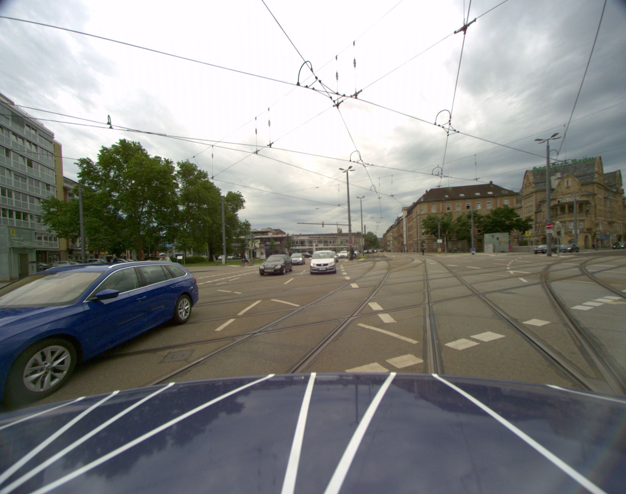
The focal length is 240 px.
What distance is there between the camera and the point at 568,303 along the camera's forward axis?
6.23 m

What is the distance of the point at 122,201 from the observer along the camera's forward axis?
34.5 meters

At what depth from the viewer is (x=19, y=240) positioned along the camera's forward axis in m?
19.0

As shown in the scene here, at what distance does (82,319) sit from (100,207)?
40.9 m

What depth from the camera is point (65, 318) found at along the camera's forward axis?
9.86 feet

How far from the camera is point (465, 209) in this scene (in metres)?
59.1

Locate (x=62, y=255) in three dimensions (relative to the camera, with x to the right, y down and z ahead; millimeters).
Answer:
(-44935, 1676, 42357)

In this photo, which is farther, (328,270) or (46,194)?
(46,194)

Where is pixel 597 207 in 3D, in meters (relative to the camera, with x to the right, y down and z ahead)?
(83.43, -11.35, 69.31)

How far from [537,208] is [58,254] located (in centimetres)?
12138

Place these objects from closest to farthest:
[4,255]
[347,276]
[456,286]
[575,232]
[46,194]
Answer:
[456,286], [347,276], [4,255], [46,194], [575,232]

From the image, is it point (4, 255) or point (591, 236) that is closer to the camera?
point (4, 255)

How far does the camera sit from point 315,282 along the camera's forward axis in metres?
12.4

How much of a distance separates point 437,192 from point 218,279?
72.7m

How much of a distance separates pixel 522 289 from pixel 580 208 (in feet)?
282

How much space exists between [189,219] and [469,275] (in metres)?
49.1

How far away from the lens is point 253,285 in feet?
39.6

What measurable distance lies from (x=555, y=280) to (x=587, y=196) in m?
84.1

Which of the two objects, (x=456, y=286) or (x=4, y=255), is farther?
(x=4, y=255)

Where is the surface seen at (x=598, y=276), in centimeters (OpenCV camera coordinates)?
(1278, 132, 1048)

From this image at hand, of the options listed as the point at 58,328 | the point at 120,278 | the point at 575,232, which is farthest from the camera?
the point at 575,232

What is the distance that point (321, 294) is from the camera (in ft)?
29.2

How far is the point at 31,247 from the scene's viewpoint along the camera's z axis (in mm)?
20167
